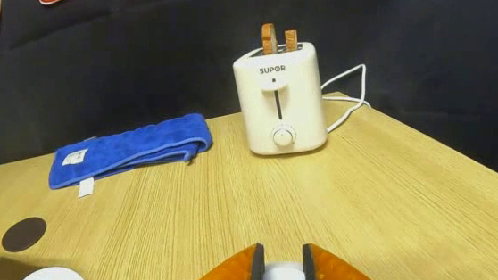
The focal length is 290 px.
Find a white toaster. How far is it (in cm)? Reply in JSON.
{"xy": [278, 78], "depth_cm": 39.6}
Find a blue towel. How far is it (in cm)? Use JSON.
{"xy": [163, 143], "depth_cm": 50.2}
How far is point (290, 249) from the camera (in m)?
0.246
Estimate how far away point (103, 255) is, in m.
0.252
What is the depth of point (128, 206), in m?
0.357
